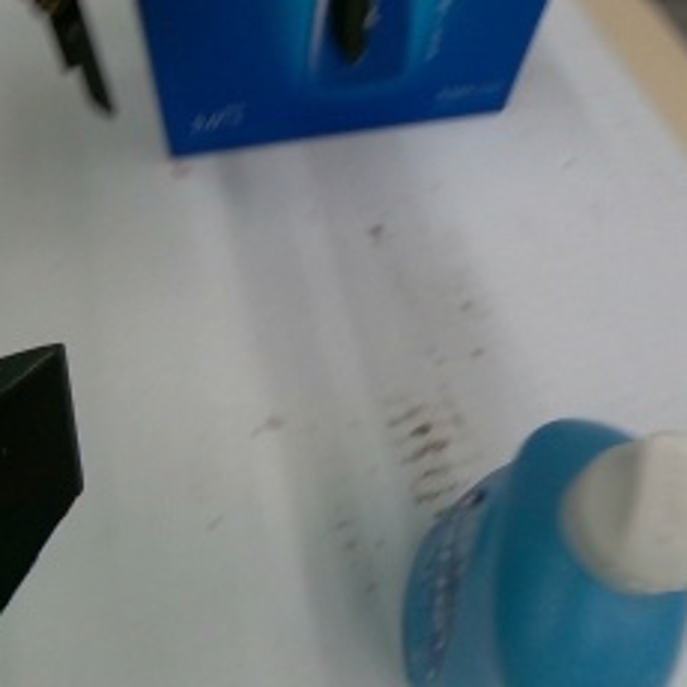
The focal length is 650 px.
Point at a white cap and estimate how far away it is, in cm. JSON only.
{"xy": [640, 506], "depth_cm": 14.7}
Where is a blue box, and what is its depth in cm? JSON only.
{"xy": [306, 76], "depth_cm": 40.4}
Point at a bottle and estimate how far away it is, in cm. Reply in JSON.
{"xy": [560, 560], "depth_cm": 16.2}
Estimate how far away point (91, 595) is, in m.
0.305
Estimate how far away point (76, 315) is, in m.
0.377
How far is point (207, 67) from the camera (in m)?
0.380
